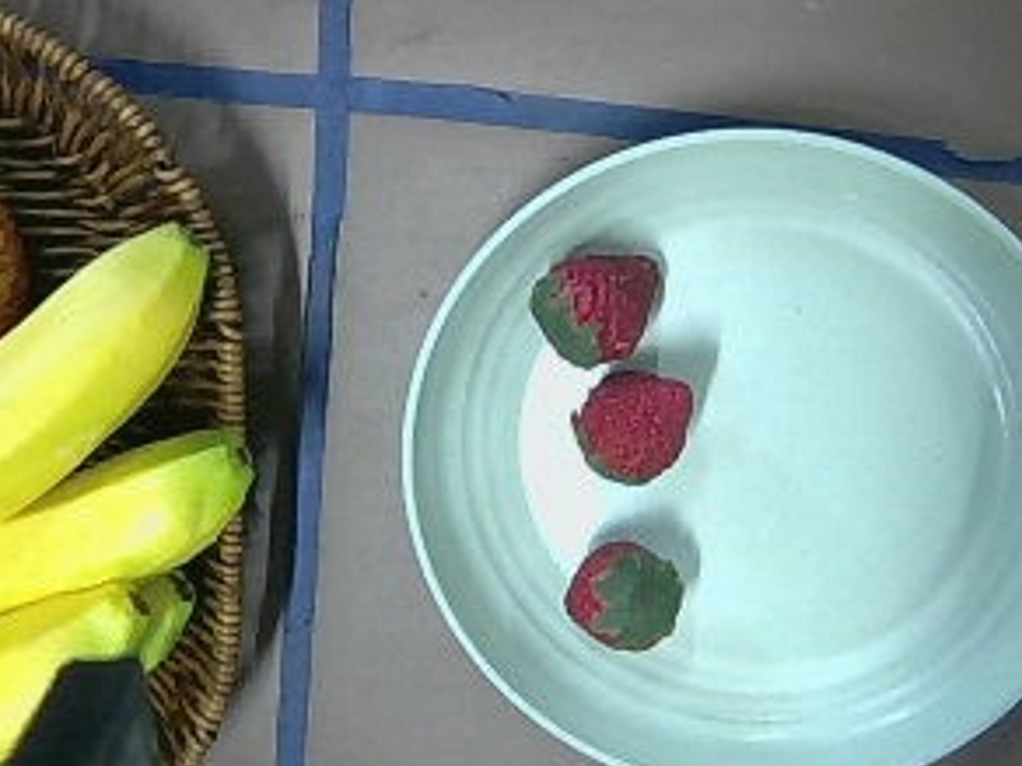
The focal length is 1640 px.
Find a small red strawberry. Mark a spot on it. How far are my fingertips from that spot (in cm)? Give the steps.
Where the fingertips would meet: pixel (638, 689), depth: about 15.9 cm
Small red strawberry: pixel (621, 596), depth: about 46.1 cm
Ahead = object depth - fingertip depth = 46.1 - 15.9 = 30.2 cm
Right of the fingertips: about 1.7 cm
Down from the fingertips: about 4.7 cm
Total distance = sqrt(ahead^2 + right^2 + down^2) = sqrt(30.2^2 + 1.7^2 + 4.7^2) = 30.6 cm
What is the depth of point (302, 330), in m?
0.493
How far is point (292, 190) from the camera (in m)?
0.483
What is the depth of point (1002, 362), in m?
0.450
